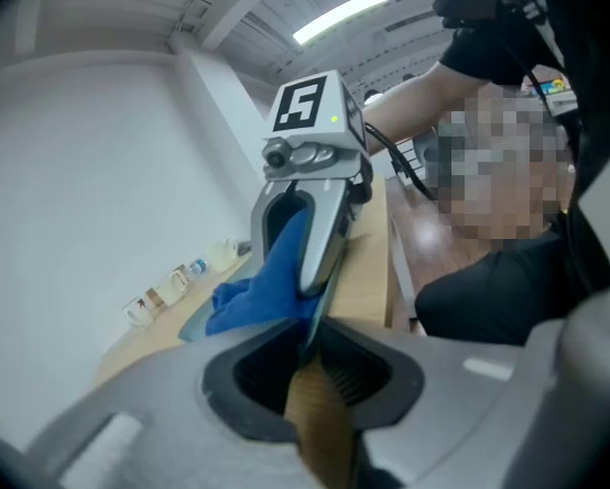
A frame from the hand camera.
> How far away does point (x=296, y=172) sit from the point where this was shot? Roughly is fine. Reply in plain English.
Maybe 15 cm.
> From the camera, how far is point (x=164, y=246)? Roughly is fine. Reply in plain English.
The camera is 73 cm from point (x=164, y=246).
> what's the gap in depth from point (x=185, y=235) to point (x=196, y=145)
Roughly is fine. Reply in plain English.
Close to 15 cm.
